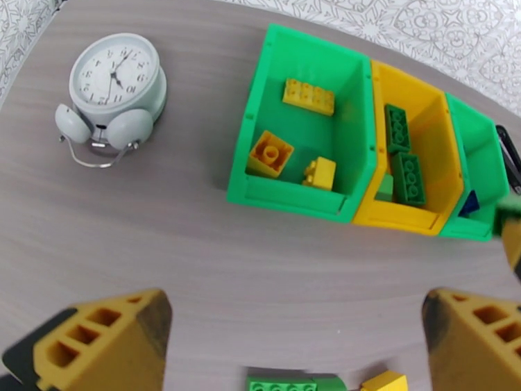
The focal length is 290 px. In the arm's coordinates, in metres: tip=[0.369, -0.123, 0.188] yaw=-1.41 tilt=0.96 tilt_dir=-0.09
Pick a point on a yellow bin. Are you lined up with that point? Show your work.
Yellow bin: at (399, 89)
Spot straight below the gripper: (229, 300)
Error right in the picture ≈ 0.179 m
Error up in the picture ≈ 0.238 m
Picture right, in the arm's axes = (cos(yaw), sin(yaw)) = (cos(-1.41), sin(-1.41)) = (0.160, -0.987)
Picture up, in the arm's axes = (-sin(yaw), cos(yaw)) = (0.987, 0.160)
Move = error right × picture right + error up × picture up = 0.179 × (0.160, -0.987) + 0.238 × (0.987, 0.160) = (0.264, -0.139) m
Target = tip + move = (0.369, -0.123) + (0.264, -0.139) = (0.633, -0.262) m
Length of the move = √(0.264² + (-0.139)²) = 0.298 m
Lined up (within 0.02 m)? 0.298 ≥ 0.02, so no
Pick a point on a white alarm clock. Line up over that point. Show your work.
White alarm clock: at (118, 85)
Spot straight below the gripper: (229, 300)
Error right in the picture ≈ -0.136 m
Error up in the picture ≈ 0.181 m
Picture right, in the arm's axes = (cos(yaw), sin(yaw)) = (cos(-1.41), sin(-1.41)) = (0.160, -0.987)
Picture up, in the arm's axes = (-sin(yaw), cos(yaw)) = (0.987, 0.160)
Move = error right × picture right + error up × picture up = -0.136 × (0.160, -0.987) + 0.181 × (0.987, 0.160) = (0.157, 0.163) m
Target = tip + move = (0.369, -0.123) + (0.157, 0.163) = (0.526, 0.040) m
Length of the move = √(0.157² + 0.163²) = 0.226 m
Lined up before moving (within 0.02 m)? 0.226 ≥ 0.02, so no
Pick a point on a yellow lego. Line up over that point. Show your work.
Yellow lego: at (299, 94)
Spot straight below the gripper: (229, 300)
Error right in the picture ≈ 0.063 m
Error up in the picture ≈ 0.230 m
Picture right, in the arm's axes = (cos(yaw), sin(yaw)) = (cos(-1.41), sin(-1.41)) = (0.160, -0.987)
Picture up, in the arm's axes = (-sin(yaw), cos(yaw)) = (0.987, 0.160)
Move = error right × picture right + error up × picture up = 0.063 × (0.160, -0.987) + 0.230 × (0.987, 0.160) = (0.237, -0.025) m
Target = tip + move = (0.369, -0.123) + (0.237, -0.025) = (0.606, -0.148) m
Length of the move = √(0.237² + (-0.025)²) = 0.238 m
Lined up before moving (within 0.02 m)? 0.238 ≥ 0.02, so no
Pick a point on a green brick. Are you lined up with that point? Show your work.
Green brick: at (407, 173)
Spot straight below the gripper: (229, 300)
Error right in the picture ≈ 0.197 m
Error up in the picture ≈ 0.143 m
Picture right, in the arm's axes = (cos(yaw), sin(yaw)) = (cos(-1.41), sin(-1.41)) = (0.160, -0.987)
Picture up, in the arm's axes = (-sin(yaw), cos(yaw)) = (0.987, 0.160)
Move = error right × picture right + error up × picture up = 0.197 × (0.160, -0.987) + 0.143 × (0.987, 0.160) = (0.173, -0.172) m
Target = tip + move = (0.369, -0.123) + (0.173, -0.172) = (0.542, -0.295) m
Length of the move = √(0.173² + (-0.172)²) = 0.244 m
Lined up (within 0.02 m)? 0.244 ≥ 0.02, so no
